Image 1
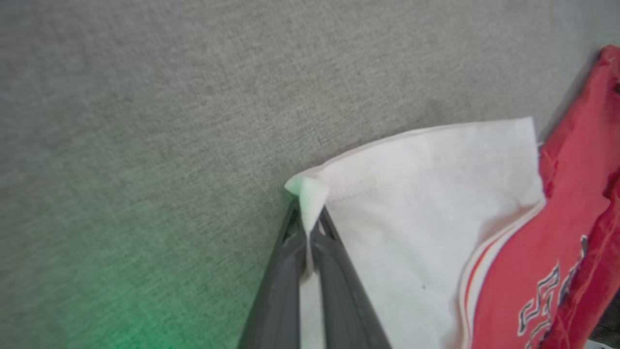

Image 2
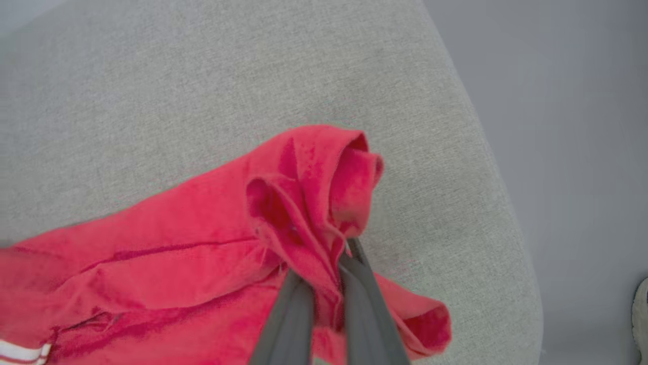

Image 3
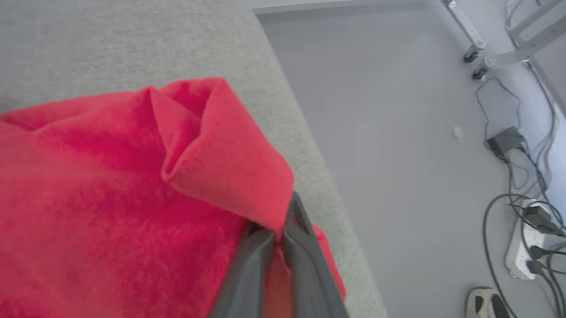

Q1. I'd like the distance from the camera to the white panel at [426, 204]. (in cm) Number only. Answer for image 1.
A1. 13.3

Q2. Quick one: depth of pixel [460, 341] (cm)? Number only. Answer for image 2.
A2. 16.8

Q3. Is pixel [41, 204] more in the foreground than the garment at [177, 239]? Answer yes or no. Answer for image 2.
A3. No

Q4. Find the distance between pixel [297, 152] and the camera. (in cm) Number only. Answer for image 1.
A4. 11.0

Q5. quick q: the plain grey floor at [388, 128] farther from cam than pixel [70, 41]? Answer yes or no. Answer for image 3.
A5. Yes

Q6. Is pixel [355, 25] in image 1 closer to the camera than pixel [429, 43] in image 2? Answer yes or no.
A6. Yes

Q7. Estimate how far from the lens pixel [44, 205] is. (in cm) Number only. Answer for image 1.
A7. 7.9

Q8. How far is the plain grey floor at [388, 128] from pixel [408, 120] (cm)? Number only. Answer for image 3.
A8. 7.1

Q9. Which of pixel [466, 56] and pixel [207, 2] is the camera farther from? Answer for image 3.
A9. pixel [466, 56]

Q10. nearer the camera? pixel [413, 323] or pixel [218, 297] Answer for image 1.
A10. pixel [218, 297]

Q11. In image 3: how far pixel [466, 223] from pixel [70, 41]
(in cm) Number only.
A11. 77.1

